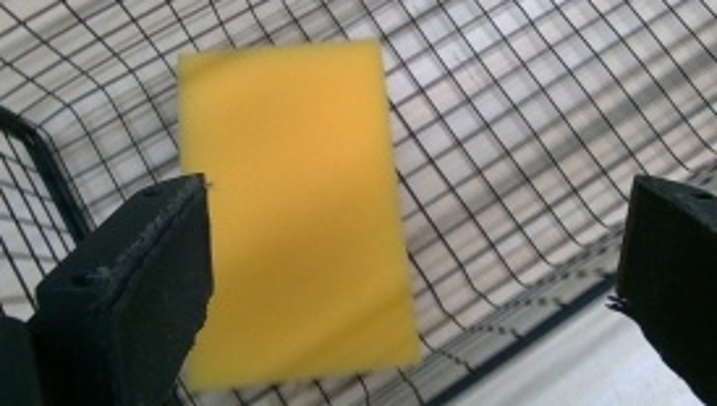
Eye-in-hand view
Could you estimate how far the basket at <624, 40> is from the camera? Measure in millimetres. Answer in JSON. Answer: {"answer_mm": 221}
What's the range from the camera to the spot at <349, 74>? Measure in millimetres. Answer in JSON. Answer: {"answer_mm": 186}
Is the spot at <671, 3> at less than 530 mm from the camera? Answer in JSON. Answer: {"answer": true}
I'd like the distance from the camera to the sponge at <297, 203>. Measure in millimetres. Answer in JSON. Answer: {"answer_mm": 177}
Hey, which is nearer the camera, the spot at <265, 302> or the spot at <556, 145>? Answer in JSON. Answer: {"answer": "spot at <265, 302>"}
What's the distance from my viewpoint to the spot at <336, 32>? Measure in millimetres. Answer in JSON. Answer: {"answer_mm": 222}
